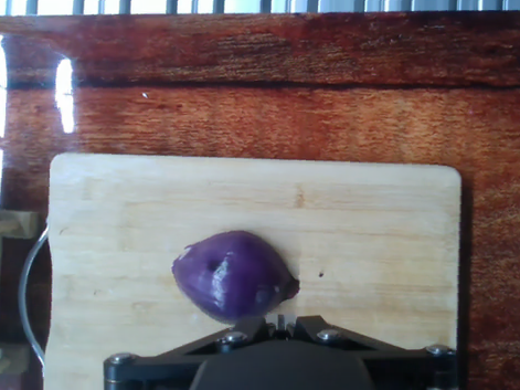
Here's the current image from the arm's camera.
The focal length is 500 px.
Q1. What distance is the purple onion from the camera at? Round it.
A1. 37 cm

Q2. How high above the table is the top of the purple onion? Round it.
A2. 5 cm

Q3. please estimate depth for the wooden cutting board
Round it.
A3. 40 cm

